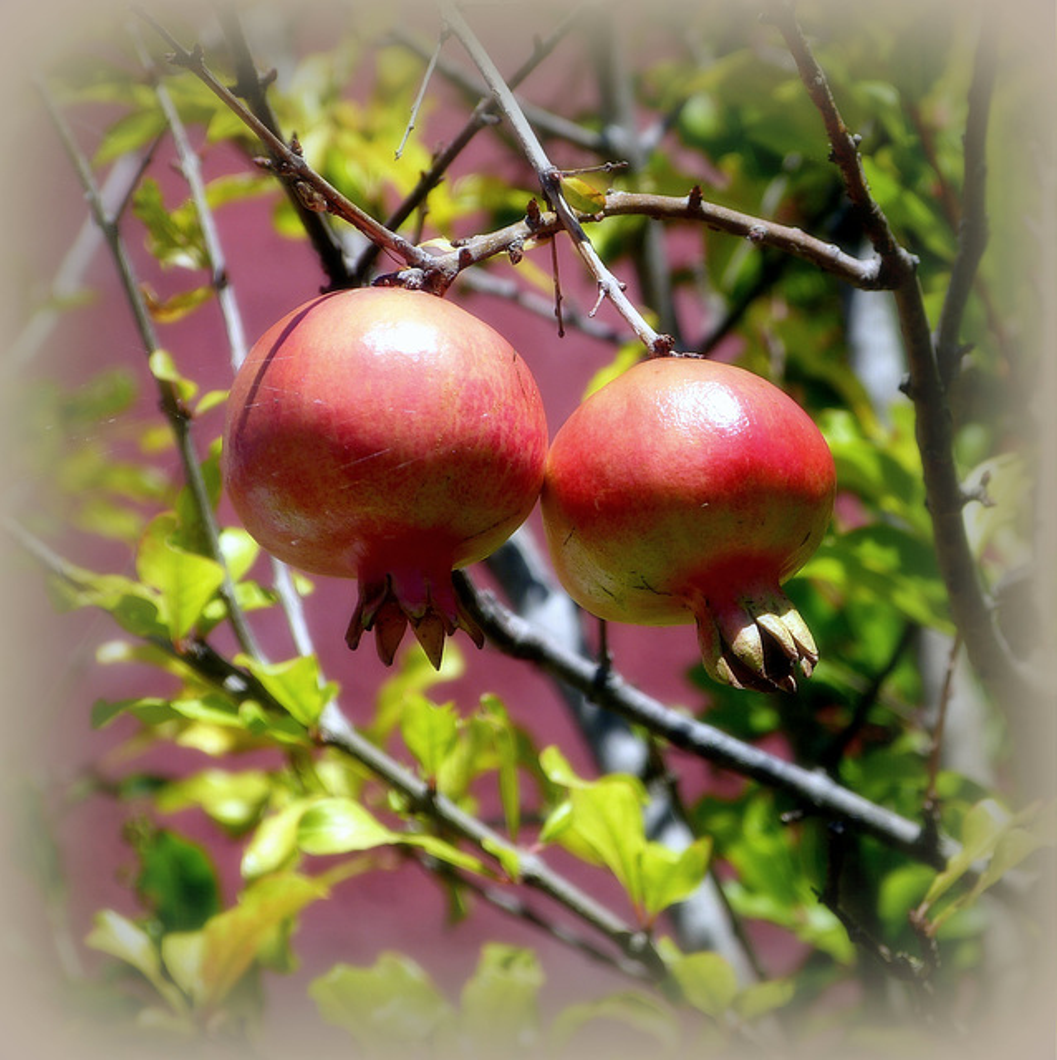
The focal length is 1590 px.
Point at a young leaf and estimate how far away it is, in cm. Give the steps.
Pixel: (506, 761)
Edge pixels: (494, 696), (516, 840)
Size in pixels = sqrt((516 - 494)^2 + (840 - 696)^2) = 146 px
Physical size ≈ 4.6 cm
Distance from the camera = focal length * physical size / size in pixels = 1590 * 4.6 / 146 = 50.1 cm
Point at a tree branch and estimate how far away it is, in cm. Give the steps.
Pixel: (163, 386)
Edge pixels: (38, 83), (257, 650)
Size in pixels = sqrt((257 - 38)^2 + (650 - 83)^2) = 608 px
Physical size ≈ 17.9 cm
Distance from the camera = focal length * physical size / size in pixels = 1590 * 17.9 / 608 = 46.8 cm
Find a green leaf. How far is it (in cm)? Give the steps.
Pixel: (366, 833)
Edge pixels: (300, 820), (482, 867)
Size in pixels = sqrt((482 - 300)^2 + (867 - 820)^2) = 188 px
Physical size ≈ 5.5 cm
Distance from the camera = focal length * physical size / size in pixels = 1590 * 5.5 / 188 = 46.5 cm
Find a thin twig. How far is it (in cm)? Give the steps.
Pixel: (226, 315)
Edge pixels: (141, 47), (320, 678)
Size in pixels = sqrt((320 - 141)^2 + (678 - 47)^2) = 656 px
Physical size ≈ 20.4 cm
Distance from the camera = focal length * physical size / size in pixels = 1590 * 20.4 / 656 = 49.4 cm
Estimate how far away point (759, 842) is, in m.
0.58
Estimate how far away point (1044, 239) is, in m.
0.54
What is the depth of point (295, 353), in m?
0.36
